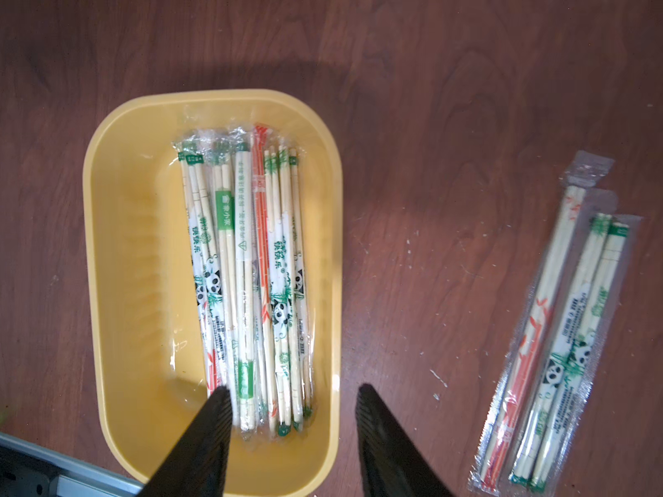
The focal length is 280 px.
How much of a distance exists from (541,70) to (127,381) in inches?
14.65

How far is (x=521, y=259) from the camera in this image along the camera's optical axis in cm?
23.3

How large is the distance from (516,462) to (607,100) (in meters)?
0.266

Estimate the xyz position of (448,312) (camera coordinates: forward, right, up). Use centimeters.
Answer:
(23.5, 9.1, -4.7)

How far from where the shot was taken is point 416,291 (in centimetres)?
23.3

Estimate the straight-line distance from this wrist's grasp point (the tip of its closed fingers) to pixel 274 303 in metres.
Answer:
0.119

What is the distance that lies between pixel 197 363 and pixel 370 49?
0.279 metres

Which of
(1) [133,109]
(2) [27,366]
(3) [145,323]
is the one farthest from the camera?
(2) [27,366]

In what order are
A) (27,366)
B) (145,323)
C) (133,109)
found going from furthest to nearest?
(27,366)
(145,323)
(133,109)

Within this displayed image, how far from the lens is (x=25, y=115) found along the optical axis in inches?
8.31

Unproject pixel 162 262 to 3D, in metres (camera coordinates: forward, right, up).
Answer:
(0.222, -0.144, -0.011)

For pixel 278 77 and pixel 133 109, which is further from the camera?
pixel 278 77

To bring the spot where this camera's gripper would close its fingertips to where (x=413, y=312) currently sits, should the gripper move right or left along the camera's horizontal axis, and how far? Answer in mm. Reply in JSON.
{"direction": "right", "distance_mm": 75}

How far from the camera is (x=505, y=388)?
0.239m

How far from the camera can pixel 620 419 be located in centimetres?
24.6

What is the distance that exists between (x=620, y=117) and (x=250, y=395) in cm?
33.4

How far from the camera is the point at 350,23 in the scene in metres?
0.214

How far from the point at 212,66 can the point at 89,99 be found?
11.0cm

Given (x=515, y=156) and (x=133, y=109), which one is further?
(x=515, y=156)

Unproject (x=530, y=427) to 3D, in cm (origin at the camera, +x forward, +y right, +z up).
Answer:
(24.2, 15.5, -13.2)

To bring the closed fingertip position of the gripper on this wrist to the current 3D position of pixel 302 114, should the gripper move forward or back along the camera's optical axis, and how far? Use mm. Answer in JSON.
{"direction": "forward", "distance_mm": 60}

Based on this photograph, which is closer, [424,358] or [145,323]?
[145,323]

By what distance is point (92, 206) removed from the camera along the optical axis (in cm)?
16.1

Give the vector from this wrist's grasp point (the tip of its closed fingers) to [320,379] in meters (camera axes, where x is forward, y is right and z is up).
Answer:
(0.125, 0.001, -0.046)

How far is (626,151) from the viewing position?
22.8 centimetres

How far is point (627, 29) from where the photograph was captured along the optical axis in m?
0.221
